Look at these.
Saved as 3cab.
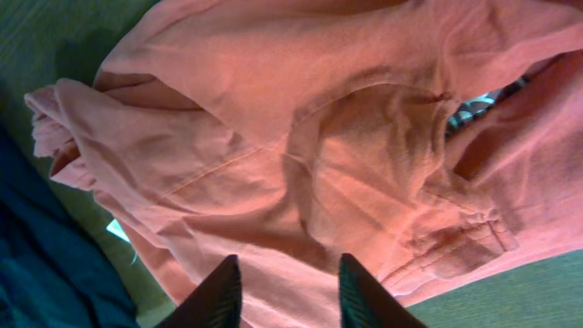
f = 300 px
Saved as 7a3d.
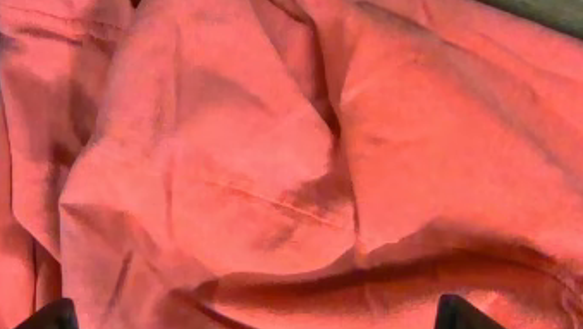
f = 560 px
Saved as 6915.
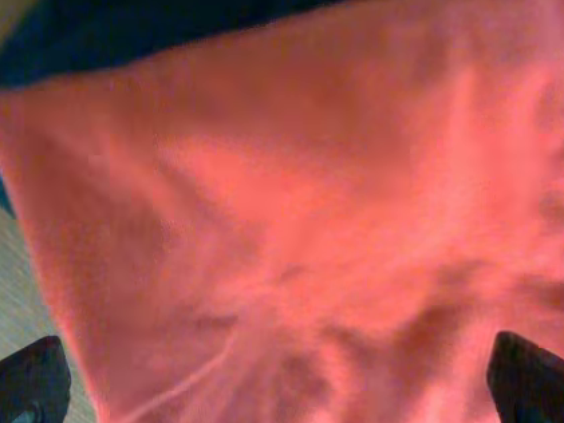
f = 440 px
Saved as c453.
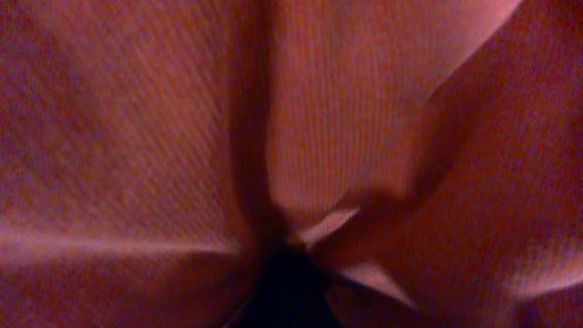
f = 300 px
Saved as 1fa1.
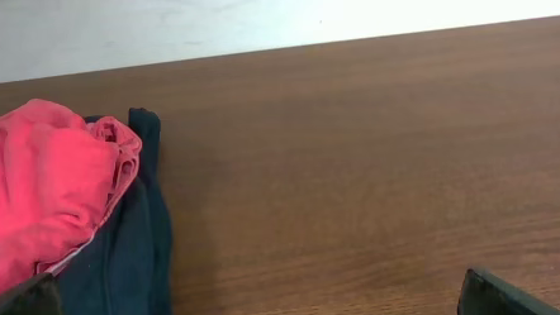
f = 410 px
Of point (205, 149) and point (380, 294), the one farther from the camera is point (205, 149).
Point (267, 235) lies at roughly 0.322 m from the camera.
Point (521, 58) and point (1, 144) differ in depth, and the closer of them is point (1, 144).
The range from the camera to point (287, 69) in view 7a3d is 0.201 m.
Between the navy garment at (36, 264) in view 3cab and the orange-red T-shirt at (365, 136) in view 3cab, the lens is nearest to the orange-red T-shirt.
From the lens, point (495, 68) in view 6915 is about 0.222 m away.
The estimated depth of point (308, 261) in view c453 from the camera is 0.087 m.
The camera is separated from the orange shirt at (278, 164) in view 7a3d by 0.210 m.
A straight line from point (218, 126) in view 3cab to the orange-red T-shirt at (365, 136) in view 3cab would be 0.082 m long.
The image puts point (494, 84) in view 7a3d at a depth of 0.229 m.
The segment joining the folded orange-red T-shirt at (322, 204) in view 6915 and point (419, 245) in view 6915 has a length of 0.062 m.
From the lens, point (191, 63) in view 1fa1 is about 0.590 m away.
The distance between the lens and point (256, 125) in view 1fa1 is 0.448 m.
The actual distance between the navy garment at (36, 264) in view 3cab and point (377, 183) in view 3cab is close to 0.261 m.
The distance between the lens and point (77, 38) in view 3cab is 0.197 m.
